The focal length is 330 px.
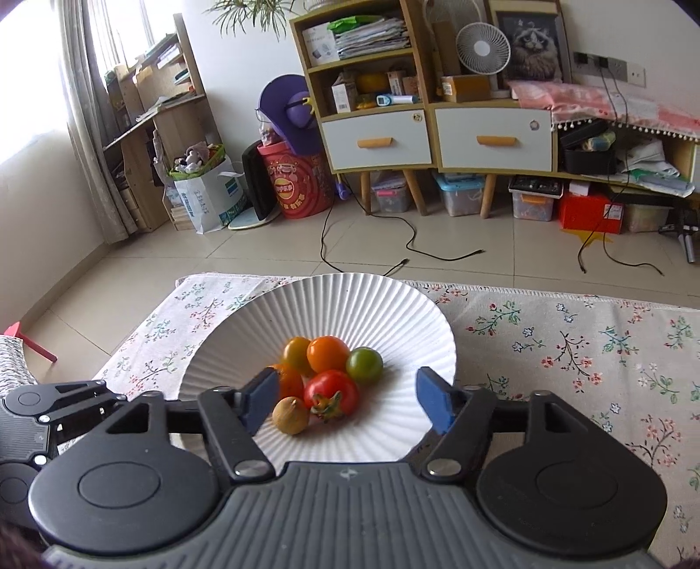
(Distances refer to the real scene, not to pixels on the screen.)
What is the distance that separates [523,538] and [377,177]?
3.927ft

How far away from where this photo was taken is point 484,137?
2.659 ft

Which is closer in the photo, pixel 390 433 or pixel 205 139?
pixel 390 433

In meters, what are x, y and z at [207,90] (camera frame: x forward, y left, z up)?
(1.319, 0.724, 1.070)

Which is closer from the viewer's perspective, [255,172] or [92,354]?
[92,354]

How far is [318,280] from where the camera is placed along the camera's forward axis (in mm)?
301

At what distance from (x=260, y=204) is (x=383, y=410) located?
4.109ft

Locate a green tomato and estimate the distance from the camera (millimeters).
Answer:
(364, 365), 216 millimeters

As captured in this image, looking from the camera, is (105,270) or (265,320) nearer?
(265,320)

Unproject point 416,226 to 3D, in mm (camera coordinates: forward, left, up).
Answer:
(1066, -234, 239)

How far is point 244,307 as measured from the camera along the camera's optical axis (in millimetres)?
291

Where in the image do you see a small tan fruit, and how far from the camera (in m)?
(290, 415), 0.197 m

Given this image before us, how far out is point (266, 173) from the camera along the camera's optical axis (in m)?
1.272

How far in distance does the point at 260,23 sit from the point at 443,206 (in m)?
1.070

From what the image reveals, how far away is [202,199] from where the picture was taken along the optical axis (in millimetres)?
1385

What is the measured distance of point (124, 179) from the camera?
1.652 meters

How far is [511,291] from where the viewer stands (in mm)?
274

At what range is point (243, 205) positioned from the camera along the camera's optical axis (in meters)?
1.555

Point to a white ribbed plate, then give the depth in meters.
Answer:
[393, 306], 0.260 meters

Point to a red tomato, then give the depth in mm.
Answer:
(330, 391), 200 mm

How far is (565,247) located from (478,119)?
45.8cm
